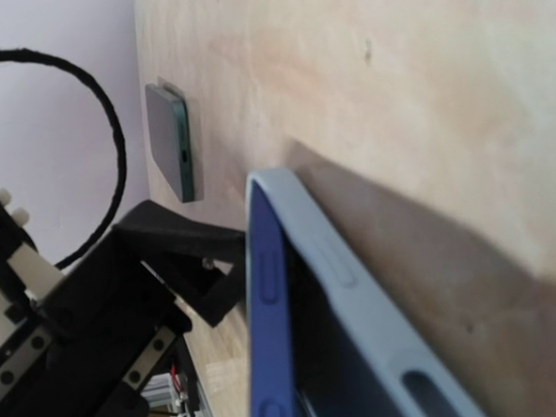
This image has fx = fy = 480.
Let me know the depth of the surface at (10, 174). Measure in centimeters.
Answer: 61.8 centimeters.
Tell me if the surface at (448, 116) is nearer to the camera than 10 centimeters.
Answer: Yep.
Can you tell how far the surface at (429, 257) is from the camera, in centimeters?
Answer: 8.7 centimeters.
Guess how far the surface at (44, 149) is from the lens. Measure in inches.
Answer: 24.6 inches.
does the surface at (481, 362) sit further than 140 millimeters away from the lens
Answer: Nope.
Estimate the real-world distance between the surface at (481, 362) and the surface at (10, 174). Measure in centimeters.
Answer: 68.3 centimeters.
